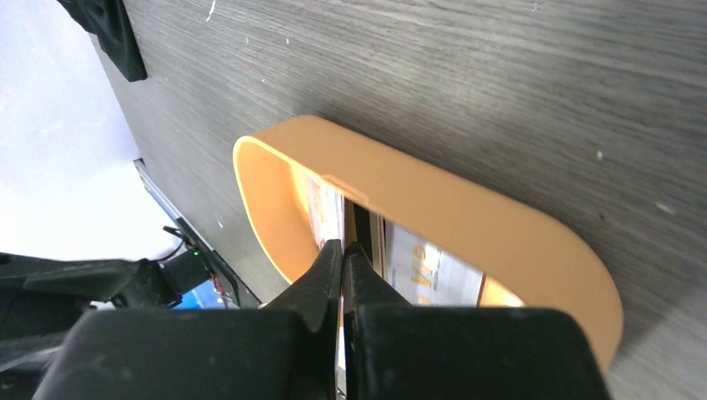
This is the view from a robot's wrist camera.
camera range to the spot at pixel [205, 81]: 11.4in
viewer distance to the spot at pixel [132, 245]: 33.2in
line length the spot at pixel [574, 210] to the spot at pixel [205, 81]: 10.8in
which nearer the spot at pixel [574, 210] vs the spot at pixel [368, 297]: the spot at pixel [368, 297]
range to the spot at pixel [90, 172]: 27.5in
